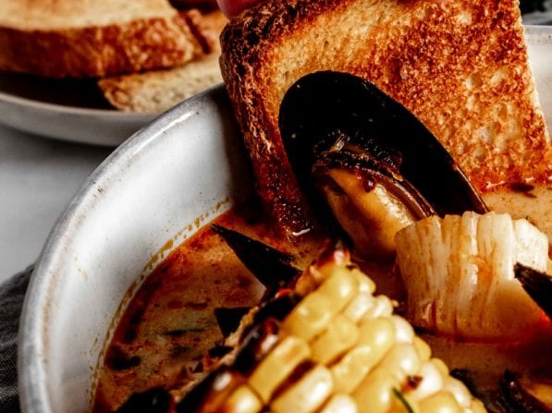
[request] Estimate the distance from the camera to the open mussel at (367,162). Use inches.
[reply] about 13.8 inches
[request] Where along the depth axis is the toasted bread slice at (402,61), counting from the camera? Use inches.
[reply] about 14.6 inches
[request] how far is it the open mussel at (367,162) to the toasted bread slice at (402,61)
Use inches.
[reply] about 1.3 inches
[request] How far off is pixel (423,394) from whoever took this picture? Use inches.
[reply] about 11.1 inches
